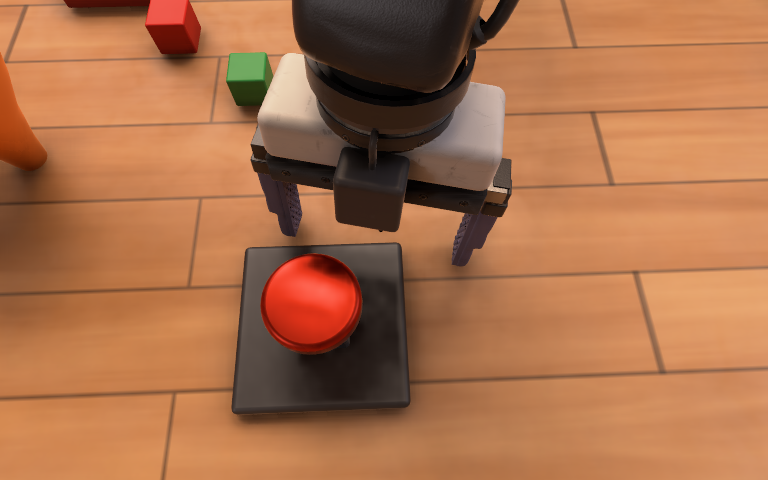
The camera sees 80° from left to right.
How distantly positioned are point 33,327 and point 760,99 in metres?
0.585

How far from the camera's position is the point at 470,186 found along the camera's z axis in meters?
0.217

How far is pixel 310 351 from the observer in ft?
0.791

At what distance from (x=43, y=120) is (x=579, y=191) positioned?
1.419 ft

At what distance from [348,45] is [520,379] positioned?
23.2 centimetres

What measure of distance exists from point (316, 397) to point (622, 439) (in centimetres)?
19.0

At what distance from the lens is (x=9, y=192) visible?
1.139 feet

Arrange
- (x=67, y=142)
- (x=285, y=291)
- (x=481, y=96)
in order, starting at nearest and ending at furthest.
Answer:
(x=481, y=96) → (x=285, y=291) → (x=67, y=142)

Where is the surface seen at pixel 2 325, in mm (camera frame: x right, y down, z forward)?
(-256, 57, 307)

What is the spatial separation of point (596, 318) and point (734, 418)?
9.8 cm

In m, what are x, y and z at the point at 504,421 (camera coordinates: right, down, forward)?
(0.075, 0.113, 0.285)

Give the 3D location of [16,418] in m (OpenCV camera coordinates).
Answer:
(-0.229, 0.111, 0.284)

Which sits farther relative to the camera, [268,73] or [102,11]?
[102,11]

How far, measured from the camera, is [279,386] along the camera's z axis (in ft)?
0.922

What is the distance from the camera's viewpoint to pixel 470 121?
0.206 m

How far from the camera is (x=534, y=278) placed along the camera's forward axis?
322 millimetres

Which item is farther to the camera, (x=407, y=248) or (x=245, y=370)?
(x=407, y=248)

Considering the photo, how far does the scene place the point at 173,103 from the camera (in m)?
0.381

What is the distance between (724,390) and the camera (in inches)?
11.53

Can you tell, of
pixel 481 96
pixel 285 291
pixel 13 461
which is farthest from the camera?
pixel 13 461

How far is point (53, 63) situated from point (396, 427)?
0.415 meters

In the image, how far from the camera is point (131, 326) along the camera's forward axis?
307 millimetres
